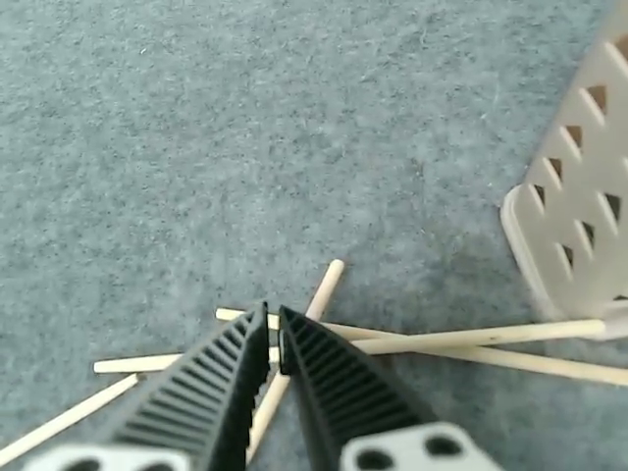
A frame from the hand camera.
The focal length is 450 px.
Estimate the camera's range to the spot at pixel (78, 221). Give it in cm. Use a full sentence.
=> The camera sees the spot at pixel (78, 221) at a depth of 19.5 cm.
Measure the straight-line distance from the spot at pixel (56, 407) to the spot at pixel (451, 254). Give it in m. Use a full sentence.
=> The distance from the spot at pixel (56, 407) to the spot at pixel (451, 254) is 0.166 m.
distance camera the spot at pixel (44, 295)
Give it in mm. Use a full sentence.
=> The z-distance from the camera to the spot at pixel (44, 295) is 185 mm.
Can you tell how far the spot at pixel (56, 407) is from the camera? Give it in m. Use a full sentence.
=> From the lens, the spot at pixel (56, 407) is about 0.171 m away.
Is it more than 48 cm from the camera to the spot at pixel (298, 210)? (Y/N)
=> N
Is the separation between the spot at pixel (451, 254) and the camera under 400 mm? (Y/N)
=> Y
